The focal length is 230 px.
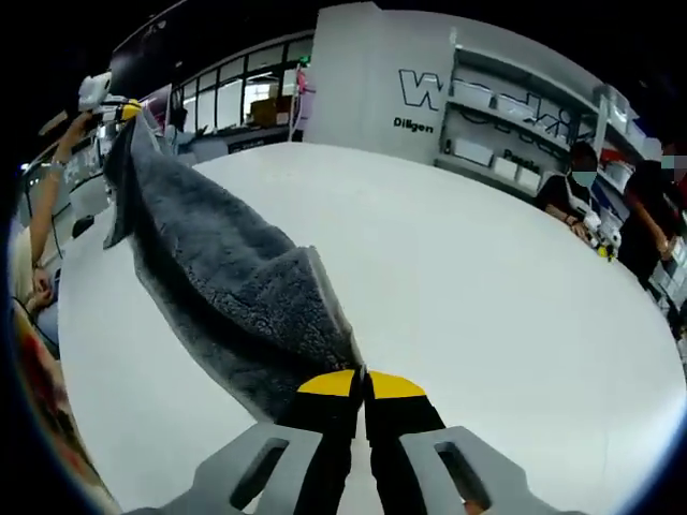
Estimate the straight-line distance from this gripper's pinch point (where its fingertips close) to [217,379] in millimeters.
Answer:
117

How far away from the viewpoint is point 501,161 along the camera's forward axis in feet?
5.474

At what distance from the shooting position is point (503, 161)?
1661 mm

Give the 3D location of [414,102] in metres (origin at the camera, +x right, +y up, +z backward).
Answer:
(0.651, 1.853, -1.977)

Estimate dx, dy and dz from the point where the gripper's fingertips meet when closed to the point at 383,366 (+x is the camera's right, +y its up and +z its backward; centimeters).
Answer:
(1.0, -2.3, -4.0)

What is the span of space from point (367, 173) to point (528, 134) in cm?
239.0

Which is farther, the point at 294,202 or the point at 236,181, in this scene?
the point at 236,181

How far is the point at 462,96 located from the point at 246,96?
12.656ft

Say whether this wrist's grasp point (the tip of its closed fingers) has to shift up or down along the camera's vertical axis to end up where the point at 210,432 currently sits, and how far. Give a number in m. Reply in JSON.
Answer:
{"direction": "down", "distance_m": 0.058}

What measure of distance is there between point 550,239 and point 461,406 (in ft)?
1.949

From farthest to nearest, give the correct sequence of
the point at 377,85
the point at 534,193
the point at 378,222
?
1. the point at 377,85
2. the point at 534,193
3. the point at 378,222

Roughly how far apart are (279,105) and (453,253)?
342.5cm

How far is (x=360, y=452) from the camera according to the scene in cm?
11.1

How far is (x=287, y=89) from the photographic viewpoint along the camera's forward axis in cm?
280.7

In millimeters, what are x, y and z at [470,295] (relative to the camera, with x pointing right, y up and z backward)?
(137, -33, -247)

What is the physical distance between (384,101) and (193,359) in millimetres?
2817

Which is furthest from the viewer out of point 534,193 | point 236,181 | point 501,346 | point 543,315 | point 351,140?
point 351,140

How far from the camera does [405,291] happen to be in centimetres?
24.1

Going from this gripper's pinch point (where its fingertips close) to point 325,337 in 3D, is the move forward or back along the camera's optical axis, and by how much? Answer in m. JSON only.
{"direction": "back", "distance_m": 0.020}

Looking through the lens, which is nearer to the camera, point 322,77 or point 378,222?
point 378,222

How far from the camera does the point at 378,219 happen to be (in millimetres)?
373

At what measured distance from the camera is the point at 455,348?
0.614 feet

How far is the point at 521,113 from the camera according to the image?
52.26 inches

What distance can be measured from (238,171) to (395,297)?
0.606 metres

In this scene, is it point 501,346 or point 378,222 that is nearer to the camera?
point 501,346

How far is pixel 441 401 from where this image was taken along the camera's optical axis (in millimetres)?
145

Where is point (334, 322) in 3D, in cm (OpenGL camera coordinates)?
(-1.1, -2.6, -10.8)
